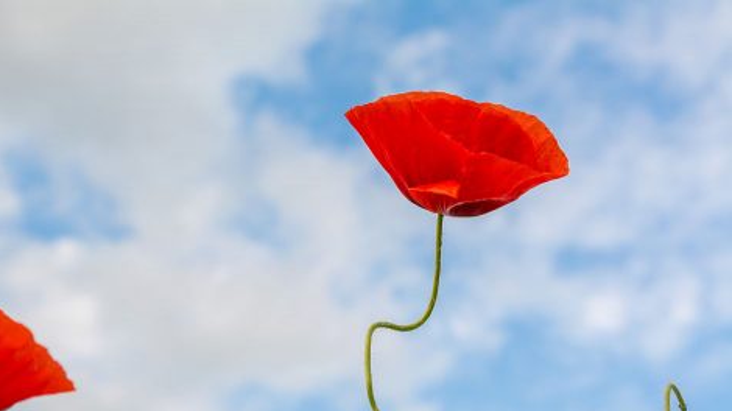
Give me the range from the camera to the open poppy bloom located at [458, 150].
0.566 m

